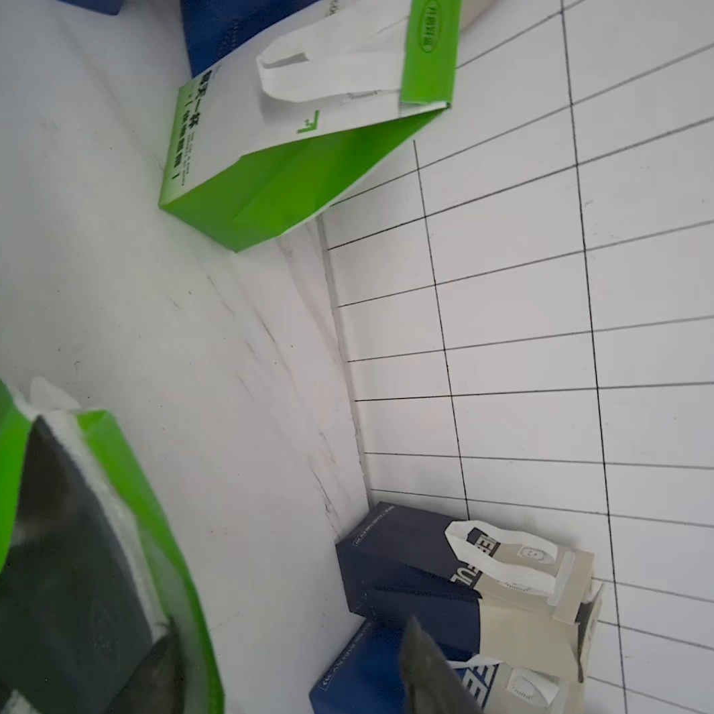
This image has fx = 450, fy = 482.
Tell me the along-axis distance from the gripper's tips to the white handle at x=346, y=54. In millimetres, please.
303
To get my fingers lined up with the white handle at x=346, y=54, which way and how far do I move sideways? In millimetres, please.
right 31
up or down, tool frame, gripper line to the white handle at x=346, y=54, how far
In millimetres, please.
up 148
